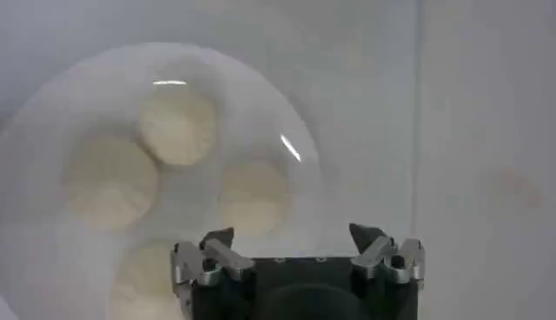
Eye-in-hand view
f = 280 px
Hey, which is nearer the camera, the point at (x=86, y=149) or the point at (x=538, y=28)?
Answer:
The point at (x=86, y=149)
Report the point-to-point distance between the point at (x=352, y=150) and the point at (x=86, y=149). Measure in cm. Spell it out.
Answer:
Thirty-two centimetres
Depth check: which is nearer the camera, the point at (x=393, y=103) or the point at (x=49, y=93)?
Answer:
The point at (x=49, y=93)
What's the camera depth reading for the point at (x=352, y=150)? Measure in cm. Spell it out.
Answer:
Forty centimetres
